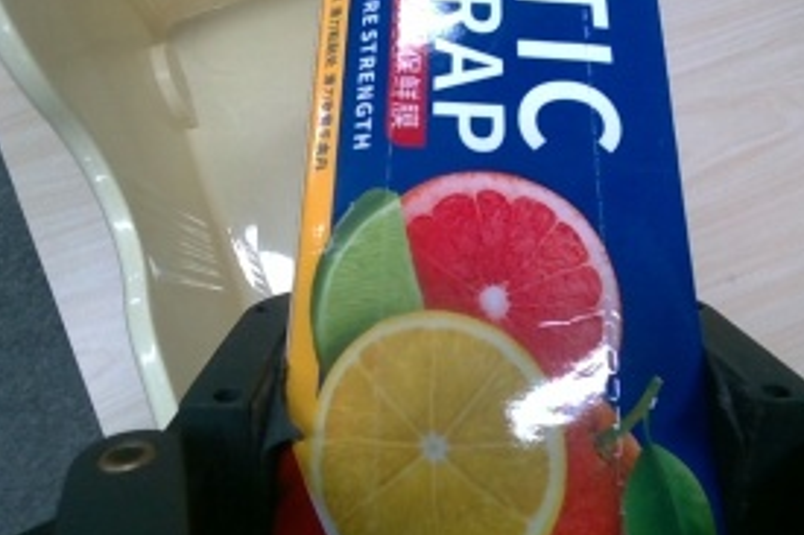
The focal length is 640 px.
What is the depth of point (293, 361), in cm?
8.3
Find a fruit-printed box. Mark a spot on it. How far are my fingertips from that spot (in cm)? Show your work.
Where the fingertips would meet: pixel (466, 337), depth ~ 11.4 cm
Fruit-printed box: pixel (501, 507), depth ~ 7.6 cm
Forward = object depth - fingertip depth = 7.6 - 11.4 = -3.8 cm
Right of the fingertips ~ 0.1 cm
Down from the fingertips ~ 1.8 cm
Distance = sqrt(forward**2 + right**2 + down**2) = sqrt((-3.8)**2 + 0.1**2 + 1.8**2) = 4.2 cm
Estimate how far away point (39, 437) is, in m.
0.98
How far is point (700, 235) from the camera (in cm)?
41.7
